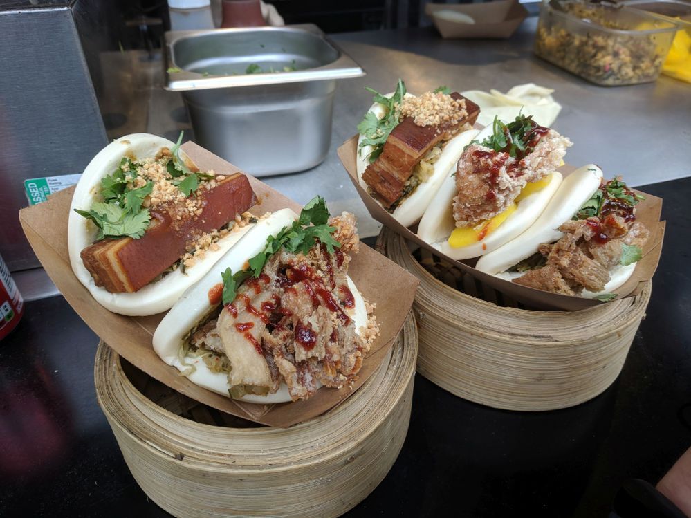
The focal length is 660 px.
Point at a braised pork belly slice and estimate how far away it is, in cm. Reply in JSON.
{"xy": [165, 236], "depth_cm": 32.8}
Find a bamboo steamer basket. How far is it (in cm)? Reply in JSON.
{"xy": [514, 339], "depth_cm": 34.8}
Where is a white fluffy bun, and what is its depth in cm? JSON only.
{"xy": [201, 308], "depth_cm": 30.8}
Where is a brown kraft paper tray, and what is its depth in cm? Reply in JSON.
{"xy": [141, 328], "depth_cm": 33.9}
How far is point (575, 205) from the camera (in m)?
0.351
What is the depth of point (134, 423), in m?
0.307
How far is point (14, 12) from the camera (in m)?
0.388
